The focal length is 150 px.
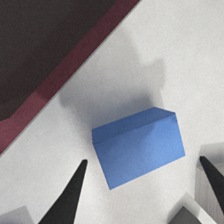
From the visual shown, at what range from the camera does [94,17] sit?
2.831ft

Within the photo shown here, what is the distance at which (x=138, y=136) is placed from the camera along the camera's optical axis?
5.39 inches

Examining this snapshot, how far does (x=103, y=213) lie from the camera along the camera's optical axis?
19.9cm

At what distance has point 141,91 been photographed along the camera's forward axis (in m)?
0.18

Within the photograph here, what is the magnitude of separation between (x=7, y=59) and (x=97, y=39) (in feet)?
2.12

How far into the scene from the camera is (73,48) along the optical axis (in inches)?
38.57

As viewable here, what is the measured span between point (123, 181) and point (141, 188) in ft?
0.25

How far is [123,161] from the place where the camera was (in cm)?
13.8

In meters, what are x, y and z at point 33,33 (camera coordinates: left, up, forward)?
(0.233, 0.236, 0.491)

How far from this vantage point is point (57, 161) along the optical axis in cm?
18.1

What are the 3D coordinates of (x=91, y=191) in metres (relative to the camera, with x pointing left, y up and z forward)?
(0.023, -0.097, 0.192)

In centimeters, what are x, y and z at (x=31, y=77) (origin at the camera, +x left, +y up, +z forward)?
(37.4, 16.2, 77.3)

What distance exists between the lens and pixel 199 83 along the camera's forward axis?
0.19m

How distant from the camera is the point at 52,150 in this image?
0.18 m
